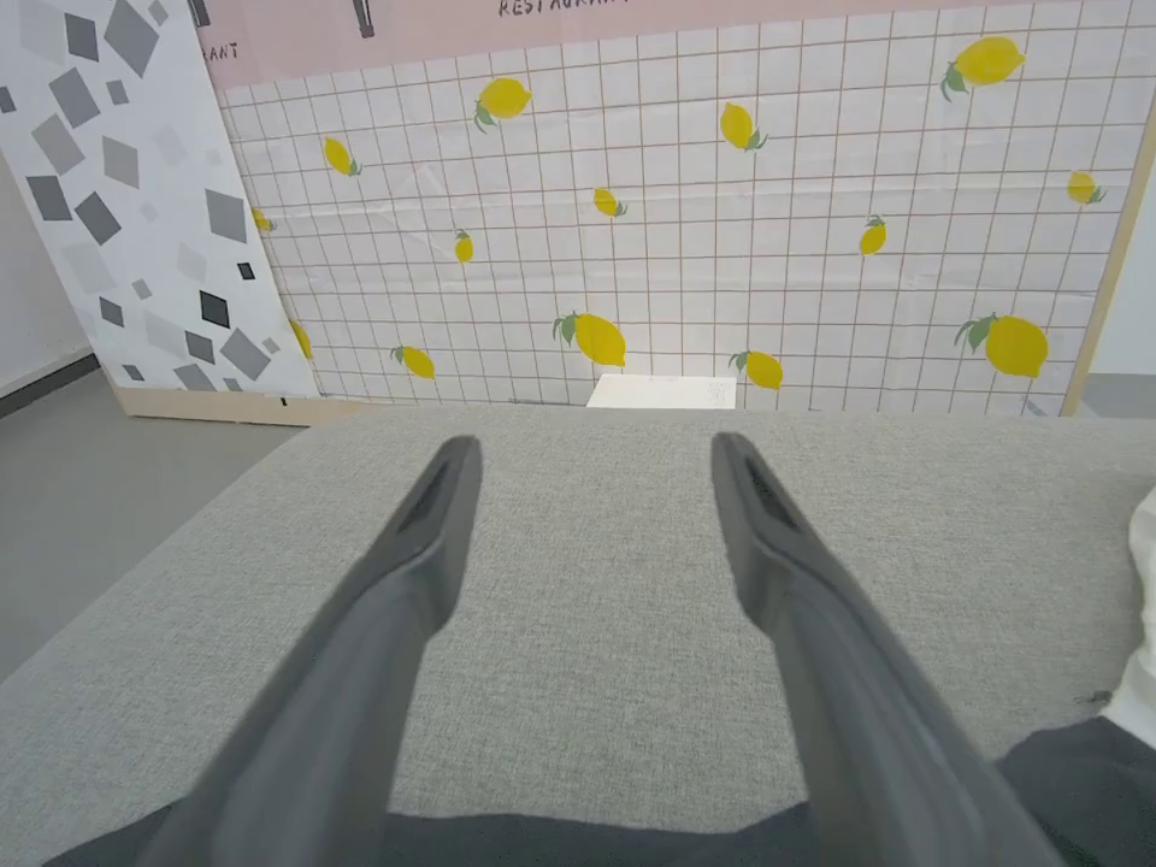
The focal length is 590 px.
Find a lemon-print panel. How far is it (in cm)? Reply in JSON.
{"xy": [712, 240], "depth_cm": 84.9}
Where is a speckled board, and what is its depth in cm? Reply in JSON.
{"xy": [121, 182], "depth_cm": 104.5}
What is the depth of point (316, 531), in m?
0.356
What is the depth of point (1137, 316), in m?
0.923
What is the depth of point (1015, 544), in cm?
27.3
